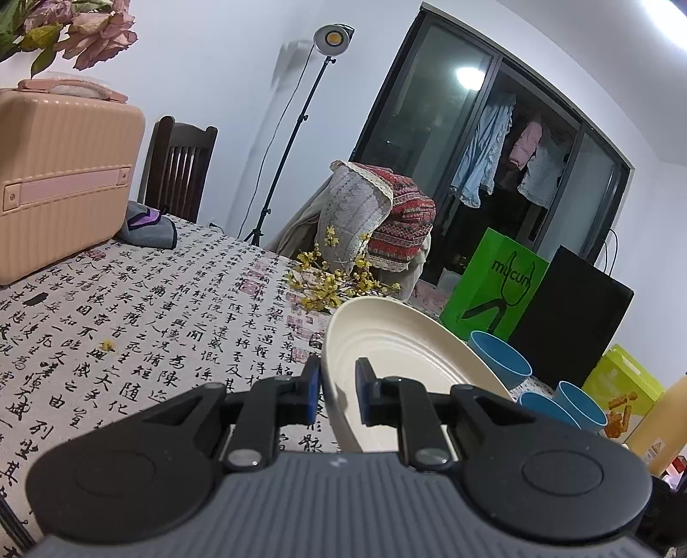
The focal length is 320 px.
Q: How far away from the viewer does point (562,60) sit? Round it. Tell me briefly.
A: Looks like 5 ft.
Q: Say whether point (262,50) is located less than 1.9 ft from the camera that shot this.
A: Nope.
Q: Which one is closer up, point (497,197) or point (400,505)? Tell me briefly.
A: Point (400,505), it seems.
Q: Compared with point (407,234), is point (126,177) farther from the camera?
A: Nope.
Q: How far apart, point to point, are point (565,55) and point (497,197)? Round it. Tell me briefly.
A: Around 6 ft.
